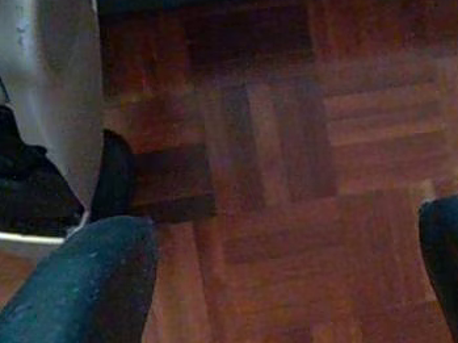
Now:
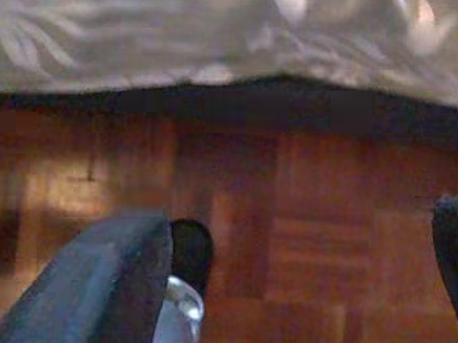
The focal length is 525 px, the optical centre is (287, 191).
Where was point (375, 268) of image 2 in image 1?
[454, 127]
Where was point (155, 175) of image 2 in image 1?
[173, 83]
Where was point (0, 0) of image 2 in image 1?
out of view
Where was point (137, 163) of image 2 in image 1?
[147, 74]
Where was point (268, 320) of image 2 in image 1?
[347, 217]
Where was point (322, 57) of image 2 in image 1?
out of view
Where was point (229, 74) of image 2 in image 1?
out of view
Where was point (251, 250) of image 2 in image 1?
[307, 142]
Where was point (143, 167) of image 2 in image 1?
[156, 77]
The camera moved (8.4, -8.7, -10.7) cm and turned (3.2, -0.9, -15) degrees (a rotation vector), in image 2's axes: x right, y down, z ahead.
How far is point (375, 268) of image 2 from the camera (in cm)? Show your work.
Match in image 1: (454, 127)
Lens distortion: small
Without the rotation = (454, 127) rotated by (-3.2, 0.9, 15) degrees = (470, 202)
Parallax in x = 470 - 375 = 95 px
Pixels from centre = 470 - 287 = 183 px
Depth = (focal length * move right - pixels from centre * move ahead) / parallax = (525 * 8.4 - 183 * (-10.7)) / 95 = (4410 - (-1958.1)) / 95 = 6368.1 / 95 = 67.0 cm
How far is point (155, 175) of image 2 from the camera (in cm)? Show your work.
Match in image 1: (173, 83)
Lens distortion: small
Without the rotation = (173, 83) rotated by (-3.2, 0.9, 15) degrees = (210, 89)
Parallax in y = 89 - 175 = -86 px
Pixels from centre = 89 - 191 = -102 px
Depth = (focal length * move down - pixels from centre * move ahead) / parallax = (525 * (-8.7) - (-102) * (-10.7)) / (-86) = (-4567.5 - 1091.4) / (-86) = -5658.9 / (-86) = 65.8 cm
